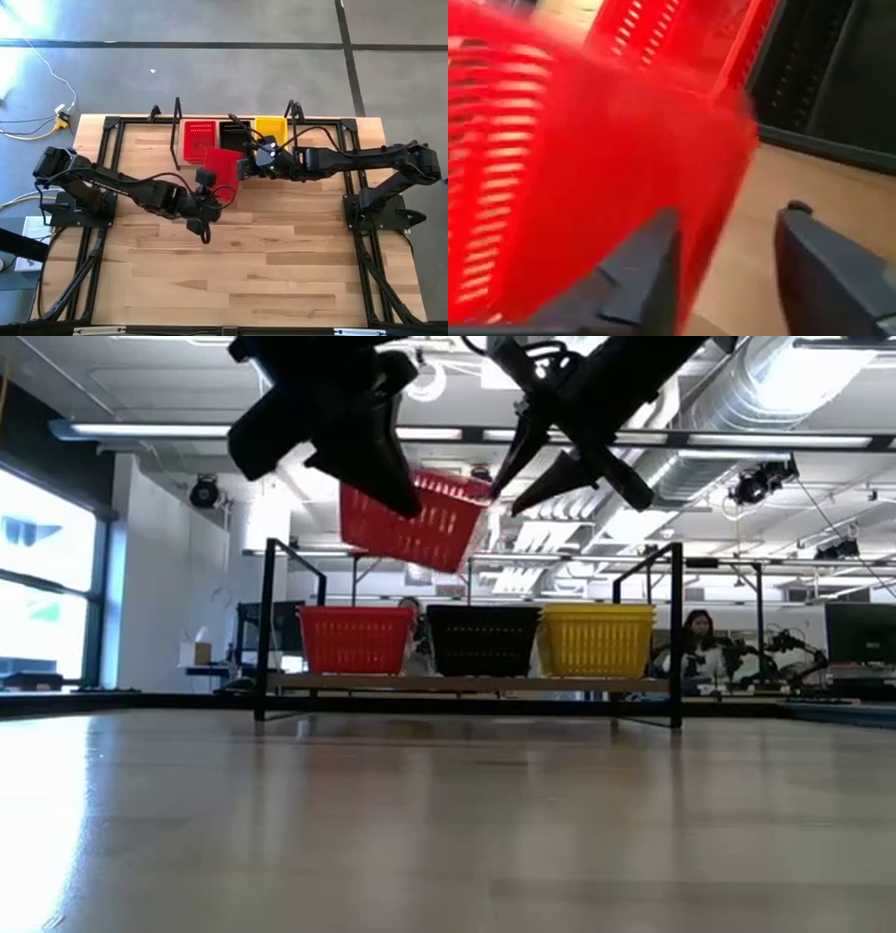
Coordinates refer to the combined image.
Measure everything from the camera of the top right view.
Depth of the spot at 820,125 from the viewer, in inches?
About 12.2 inches from the camera.
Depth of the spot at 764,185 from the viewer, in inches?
About 13.0 inches from the camera.
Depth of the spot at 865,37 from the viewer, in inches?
About 12.2 inches from the camera.
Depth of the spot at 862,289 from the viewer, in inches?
About 2.7 inches from the camera.
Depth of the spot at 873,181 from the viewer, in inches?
About 11.4 inches from the camera.
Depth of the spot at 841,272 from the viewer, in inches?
About 2.9 inches from the camera.
